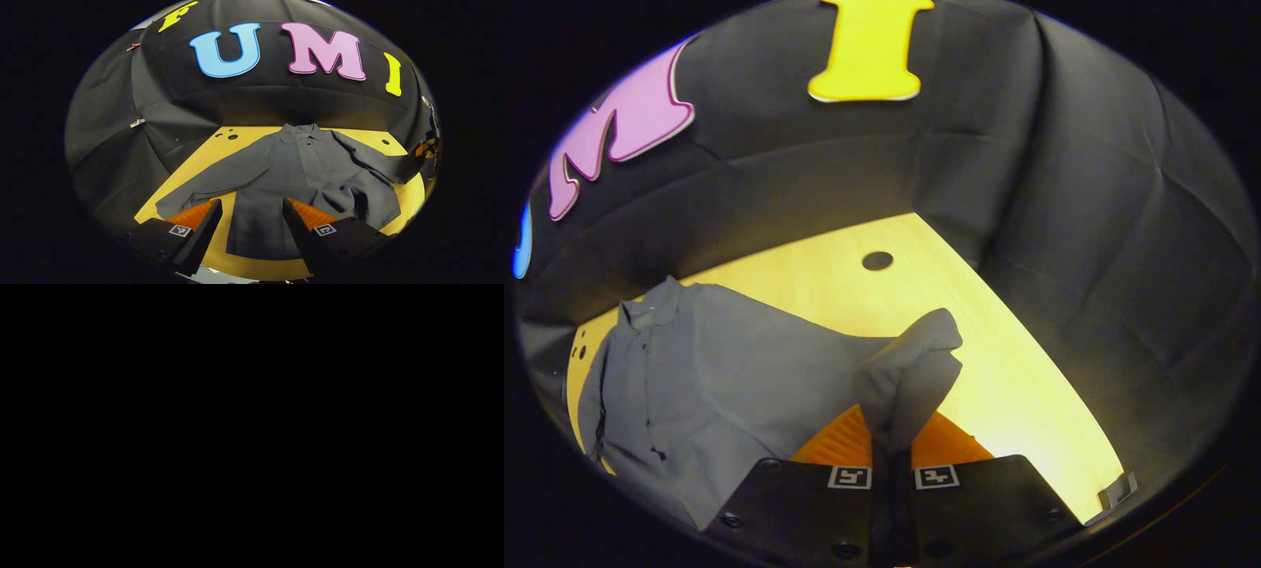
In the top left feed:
(1) Of the two, the yellow wooden table at [205, 157] and the point at [300, 191], which is closest to the camera? Tell me briefly.
Solution: The nearer one is the point at [300, 191].
(2) From this vantage point, how far off is the grey long-sleeved shirt at [291, 177]? Give it in inches. Tell me briefly.
Solution: 13.6 inches from the camera.
(3) How far is it from the grey long-sleeved shirt at [291, 177] over to the yellow wooden table at [205, 157]? Give it in inches. Tell me briefly.
Solution: They're about 14.1 inches apart.
